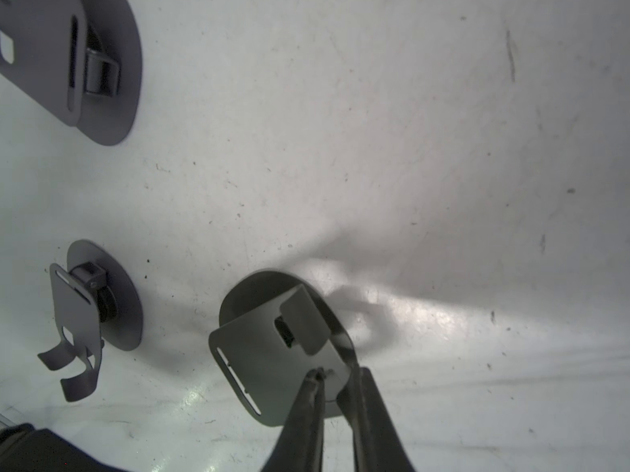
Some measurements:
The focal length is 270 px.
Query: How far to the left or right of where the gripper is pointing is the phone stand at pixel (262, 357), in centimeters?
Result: 4 to the left
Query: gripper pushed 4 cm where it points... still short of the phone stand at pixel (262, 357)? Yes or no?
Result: No.
